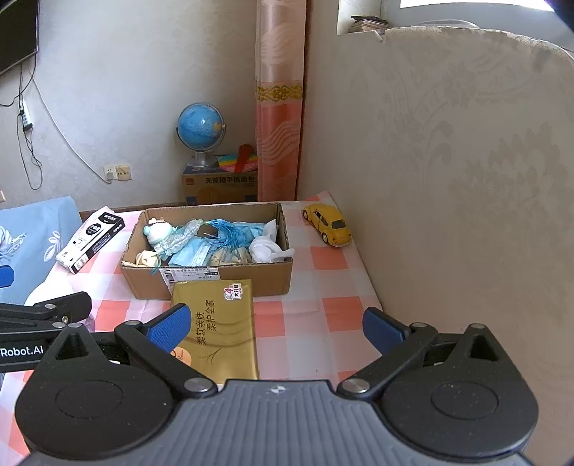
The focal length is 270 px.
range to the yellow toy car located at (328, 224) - 44.5cm
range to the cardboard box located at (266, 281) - 34.0cm
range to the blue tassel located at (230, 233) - 39.5cm
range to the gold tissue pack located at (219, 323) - 25.9cm
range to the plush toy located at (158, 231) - 38.3cm
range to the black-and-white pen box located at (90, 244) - 40.5cm
